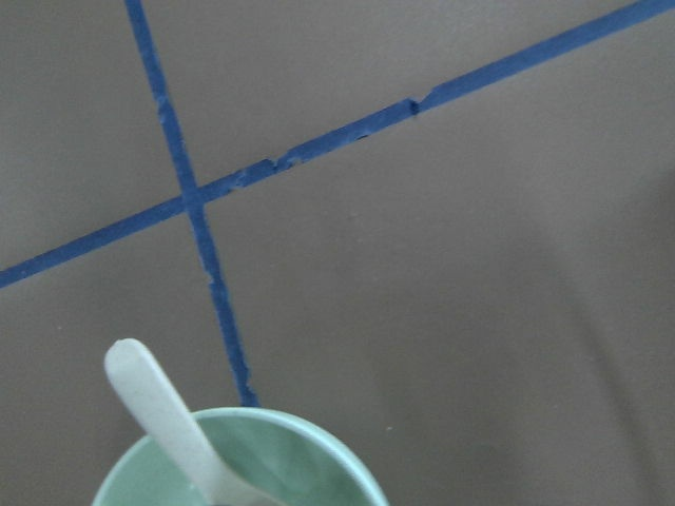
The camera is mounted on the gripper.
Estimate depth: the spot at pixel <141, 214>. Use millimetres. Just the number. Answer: 273
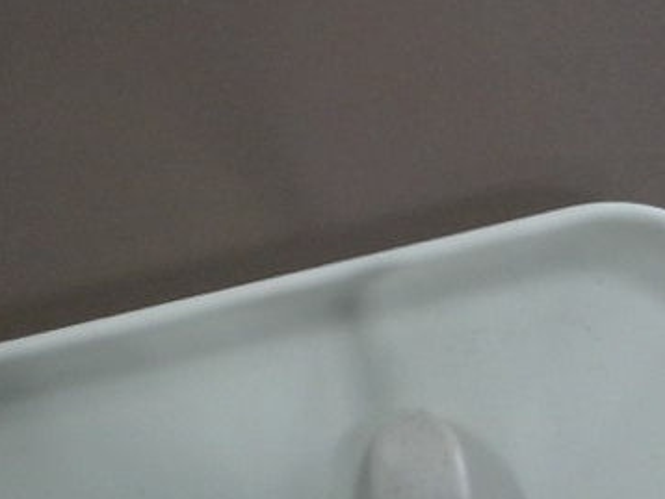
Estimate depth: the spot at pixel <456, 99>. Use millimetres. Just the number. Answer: 171
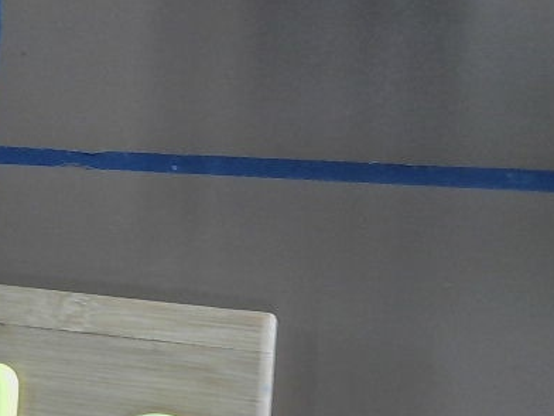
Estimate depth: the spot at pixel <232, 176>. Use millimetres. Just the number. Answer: 334
